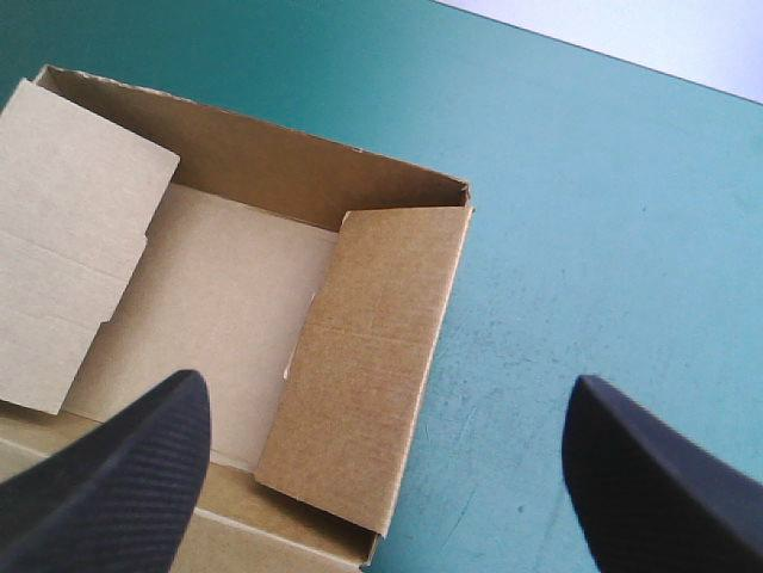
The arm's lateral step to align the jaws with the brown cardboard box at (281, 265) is 3 in to the left.
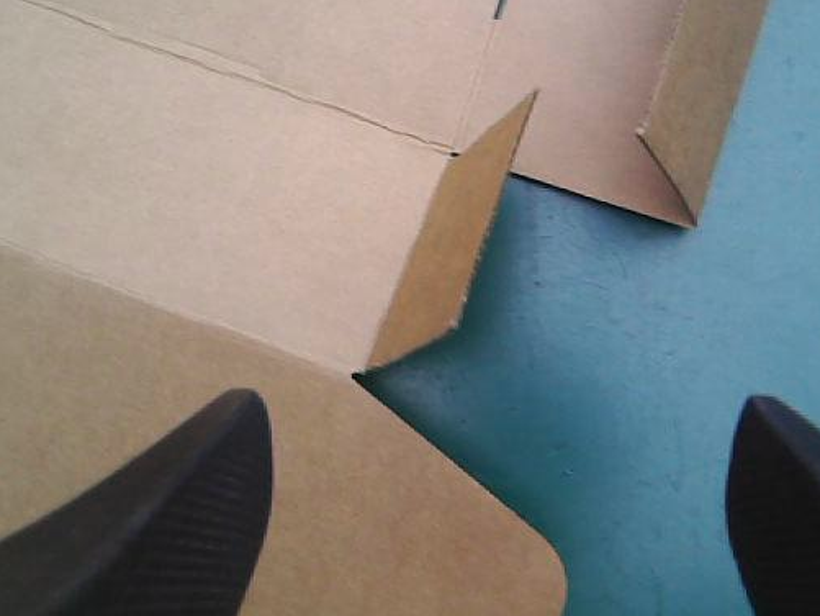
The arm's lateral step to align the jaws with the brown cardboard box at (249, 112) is 4 in to the left.
